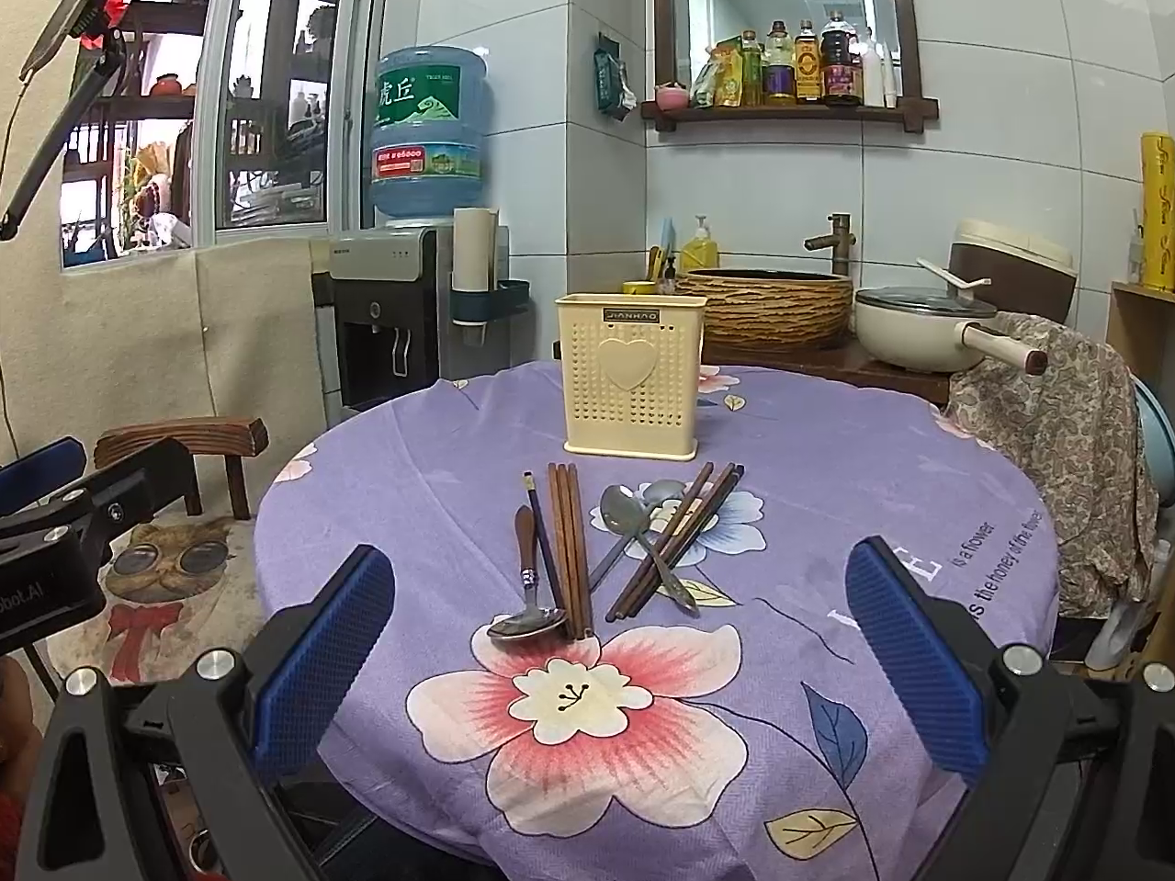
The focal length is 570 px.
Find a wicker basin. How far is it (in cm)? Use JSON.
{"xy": [758, 308], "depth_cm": 101.5}
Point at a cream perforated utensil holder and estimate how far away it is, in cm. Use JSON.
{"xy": [630, 349], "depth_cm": 52.9}
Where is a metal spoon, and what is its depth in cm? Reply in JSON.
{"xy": [533, 619], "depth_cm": 28.8}
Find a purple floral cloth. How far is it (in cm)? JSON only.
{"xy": [722, 781], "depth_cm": 19.2}
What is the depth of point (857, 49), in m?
1.08
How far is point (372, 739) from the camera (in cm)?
22.0
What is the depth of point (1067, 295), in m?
0.90
